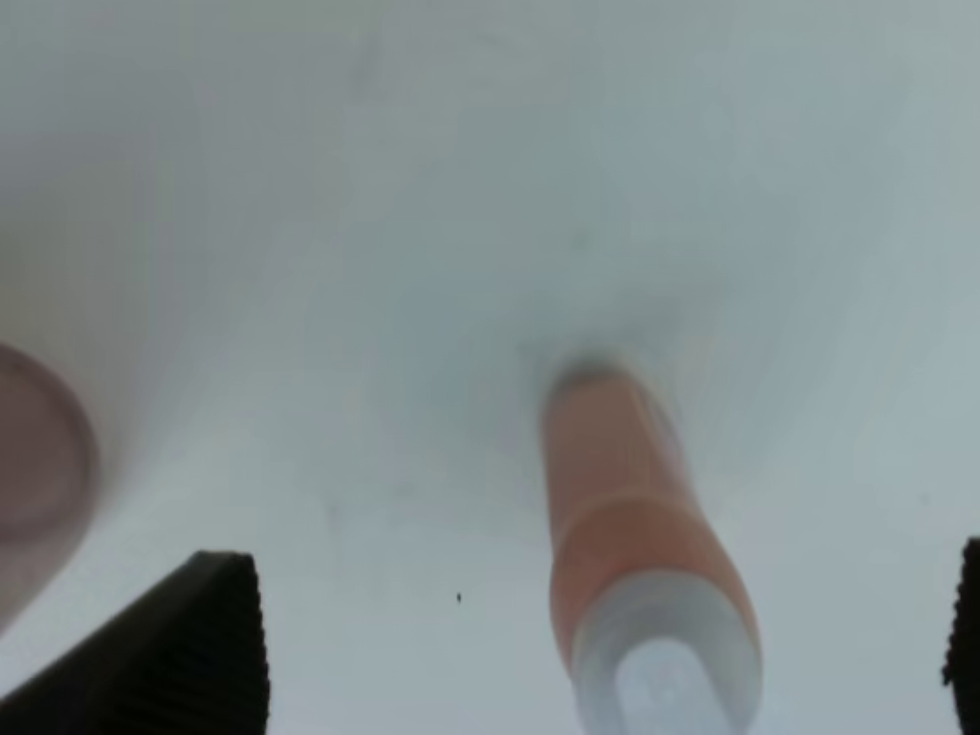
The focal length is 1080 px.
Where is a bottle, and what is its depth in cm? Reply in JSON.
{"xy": [652, 614], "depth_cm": 17.2}
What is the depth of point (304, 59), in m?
0.245
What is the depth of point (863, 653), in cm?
27.6
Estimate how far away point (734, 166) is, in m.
0.254
